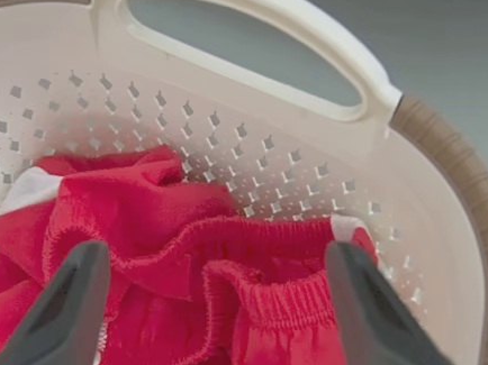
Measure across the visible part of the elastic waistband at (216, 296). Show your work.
Actual size ≈ 5.8 cm
Endpoints: (194, 223), (232, 348)
Size in pixels = sqrt((232 - 194)^2 + (348 - 223)^2) = 131 px
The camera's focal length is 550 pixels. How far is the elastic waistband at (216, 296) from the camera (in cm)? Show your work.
Distance = focal length * actual size / size in pixels = 550 * 5.8 / 131 = 24.4 cm
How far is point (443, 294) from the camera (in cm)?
18.7
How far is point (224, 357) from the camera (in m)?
0.263
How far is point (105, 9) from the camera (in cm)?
20.7
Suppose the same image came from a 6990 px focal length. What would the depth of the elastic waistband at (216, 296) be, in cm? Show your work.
Distance = focal length * actual size / size in pixels = 6990 * 5.8 / 131 = 309.5 cm
